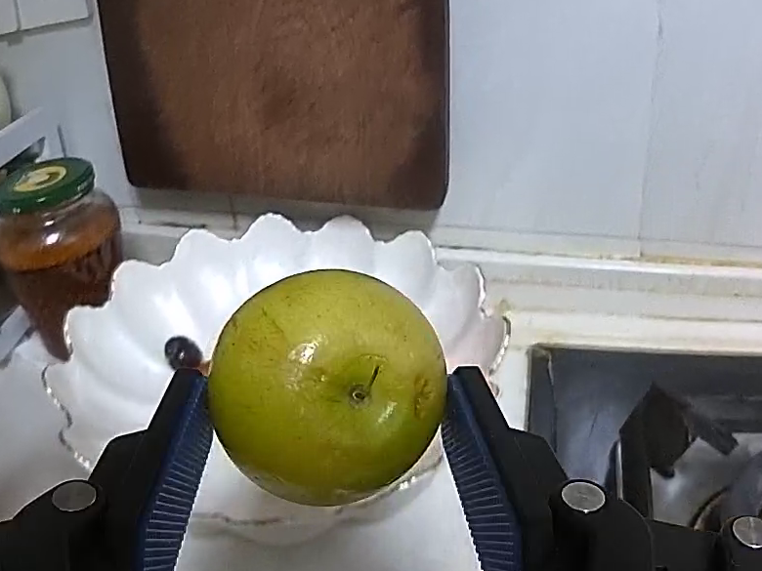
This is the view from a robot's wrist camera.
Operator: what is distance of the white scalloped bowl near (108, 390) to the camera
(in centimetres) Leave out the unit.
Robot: 37.2
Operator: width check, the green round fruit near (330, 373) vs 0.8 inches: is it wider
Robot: Yes.
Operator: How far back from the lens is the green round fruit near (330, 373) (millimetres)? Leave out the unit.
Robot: 103
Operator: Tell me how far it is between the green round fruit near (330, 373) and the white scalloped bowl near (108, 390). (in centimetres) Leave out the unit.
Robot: 31.8
